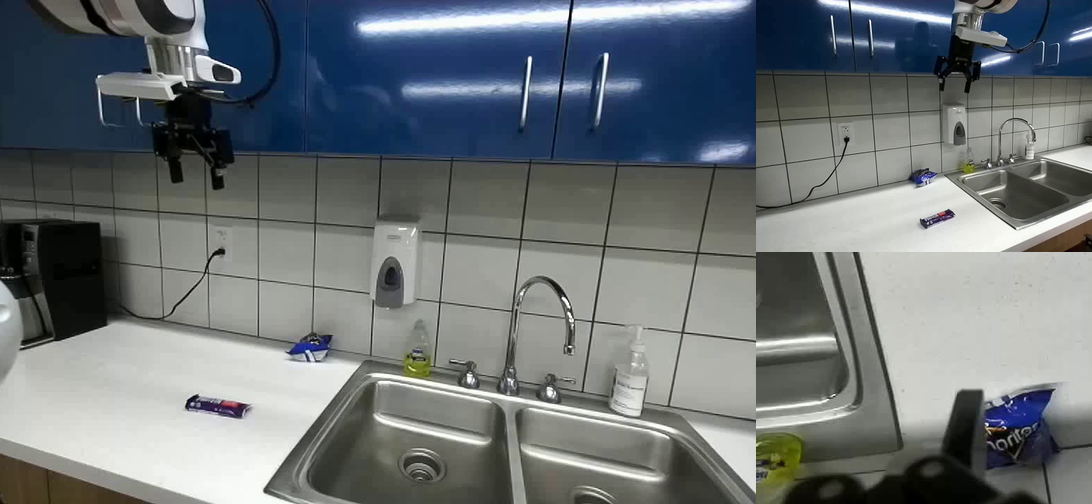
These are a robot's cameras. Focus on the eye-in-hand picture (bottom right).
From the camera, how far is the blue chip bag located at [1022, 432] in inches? 30
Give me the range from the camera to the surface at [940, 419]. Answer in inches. 32
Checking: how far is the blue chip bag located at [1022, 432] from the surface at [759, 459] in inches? 14
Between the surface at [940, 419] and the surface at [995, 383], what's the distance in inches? 4
